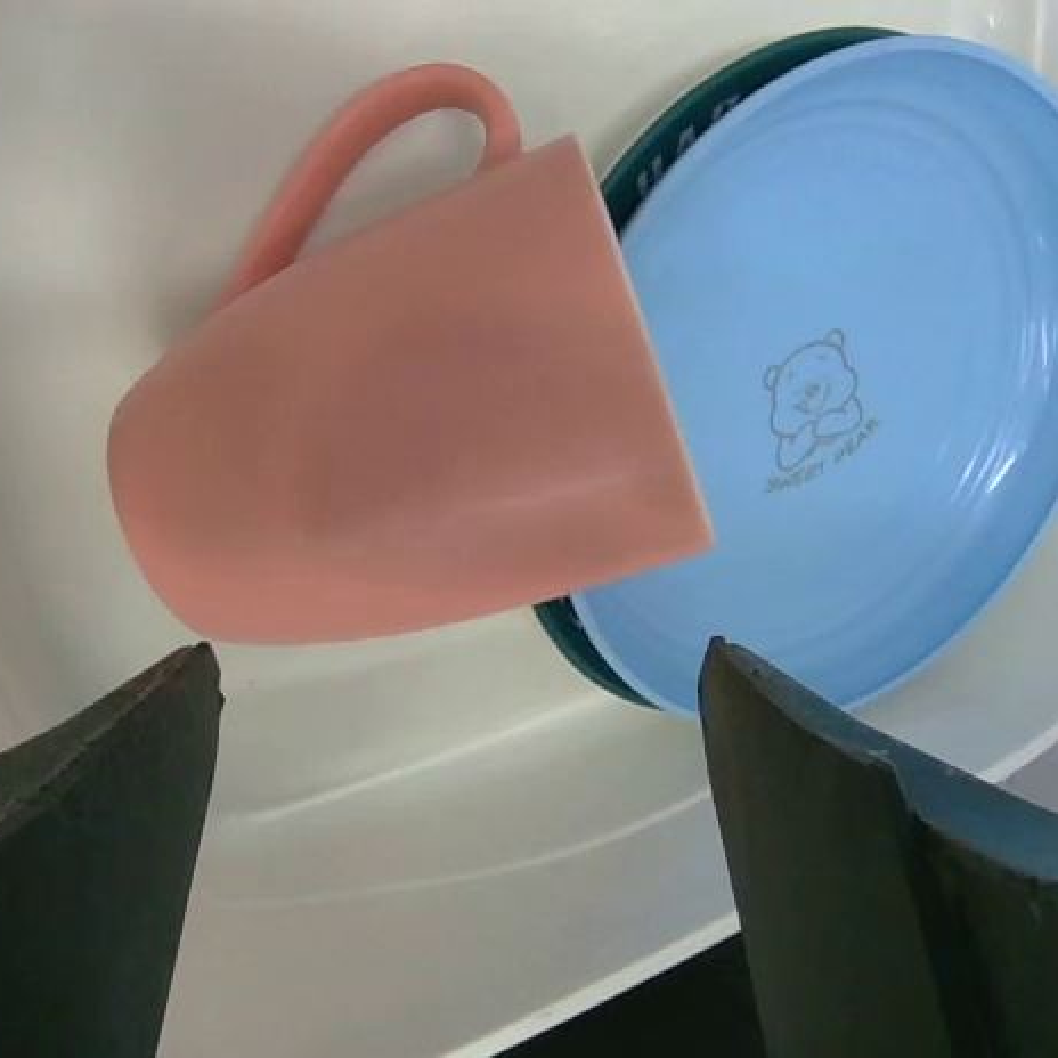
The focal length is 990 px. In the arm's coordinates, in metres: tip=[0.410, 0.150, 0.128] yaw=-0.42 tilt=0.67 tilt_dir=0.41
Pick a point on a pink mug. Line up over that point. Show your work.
Pink mug: at (400, 454)
Spot straight below the gripper: (376, 591)
Gap right in the picture ≈ 0.003 m
Gap up in the picture ≈ 0.025 m
Picture right, in the arm's axes = (cos(yaw), sin(yaw)) = (cos(-0.42), sin(-0.42)) = (0.913, -0.408)
Picture up, in the arm's axes = (-sin(yaw), cos(yaw)) = (0.408, 0.913)
Move = gap right * picture right + gap up * picture up = 0.003 * (0.913, -0.408) + 0.025 * (0.408, 0.913) = (0.013, 0.022) m
Target = tip + move = (0.410, 0.150) + (0.013, 0.022) = (0.423, 0.172) m
Distance to move = sqrt(0.013^2 + 0.022^2) = 0.026 m
Already lined up (within 0.02 m)? 0.026 >= 0.02, so no
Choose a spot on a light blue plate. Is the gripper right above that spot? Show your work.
Light blue plate: at (872, 240)
Spot straight below the gripper: (376, 591)
Gap right in the picture ≈ 0.182 m
Gap up in the picture ≈ 0.045 m
Picture right, in the arm's axes = (cos(yaw), sin(yaw)) = (cos(-0.42), sin(-0.42)) = (0.913, -0.408)
Picture up, in the arm's axes = (-sin(yaw), cos(yaw)) = (0.408, 0.913)
Move = gap right * picture right + gap up * picture up = 0.182 * (0.913, -0.408) + 0.045 * (0.408, 0.913) = (0.185, -0.033) m
Target = tip + move = (0.410, 0.150) + (0.185, -0.033) = (0.595, 0.117) m
Distance to move = sqrt(0.185^2 + (-0.033)^2) = 0.188 m
Lined up (within 0.02 m)? 0.188 >= 0.02, so no
